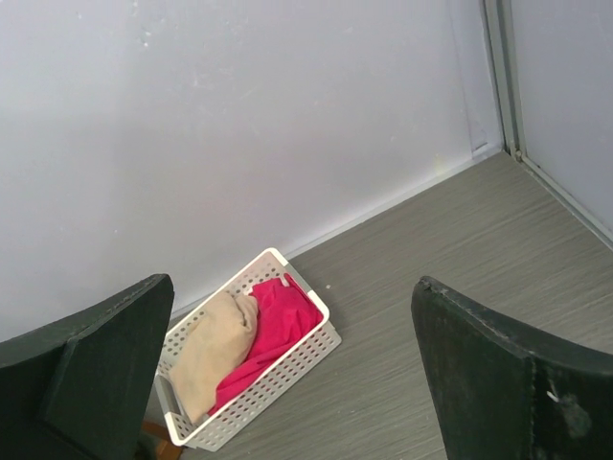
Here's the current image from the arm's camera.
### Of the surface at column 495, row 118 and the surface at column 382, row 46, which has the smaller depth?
The surface at column 382, row 46

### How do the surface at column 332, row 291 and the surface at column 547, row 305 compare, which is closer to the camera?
The surface at column 547, row 305

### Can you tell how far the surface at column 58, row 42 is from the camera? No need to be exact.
Approximately 0.53 metres

